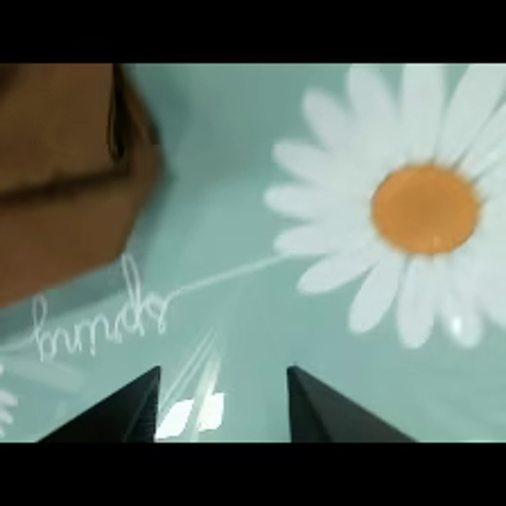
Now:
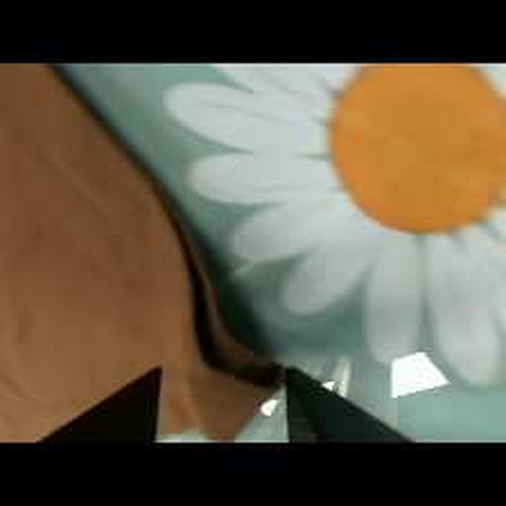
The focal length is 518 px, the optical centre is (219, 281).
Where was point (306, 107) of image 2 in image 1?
[362, 170]
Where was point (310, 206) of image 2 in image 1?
[342, 230]
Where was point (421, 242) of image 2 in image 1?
[404, 265]
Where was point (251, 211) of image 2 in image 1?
[299, 225]
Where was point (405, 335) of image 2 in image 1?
[374, 324]
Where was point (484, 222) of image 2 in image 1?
[443, 259]
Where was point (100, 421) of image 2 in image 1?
on the gripper
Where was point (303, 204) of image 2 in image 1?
[338, 228]
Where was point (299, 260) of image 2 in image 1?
[320, 264]
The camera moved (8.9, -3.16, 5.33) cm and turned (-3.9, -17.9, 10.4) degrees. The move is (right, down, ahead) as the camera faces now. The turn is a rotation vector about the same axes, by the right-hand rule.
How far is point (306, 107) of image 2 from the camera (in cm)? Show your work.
In image 1: (362, 170)
Lens distortion: small
Corrected for the turn = (362, 170) rotated by (3.9, 17.9, -10.4) degrees = (532, 68)
Disparity in x = 532 - 306 = 226 px
Pixels from centre = 532 - 219 = 313 px
Depth = (focal length * move right - pixels from centre * move ahead) / disparity = (518 * 8.9 - 313 * 5.33) / 226 = (4610.2 - 1668.29) / 226 = 2941.91 / 226 = 13.0 cm
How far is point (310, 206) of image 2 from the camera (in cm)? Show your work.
In image 1: (342, 230)
Lens distortion: small
Corrected for the turn = (342, 230) rotated by (3.9, 17.9, -10.4) degrees = (518, 144)
Disparity in x = 518 - 310 = 208 px
Pixels from centre = 518 - 219 = 299 px
Depth = (focal length * move right - pixels from centre * move ahead) / disparity = (518 * 8.9 - 299 * 5.33) / 208 = (4610.2 - 1593.67) / 208 = 3016.53 / 208 = 14.5 cm
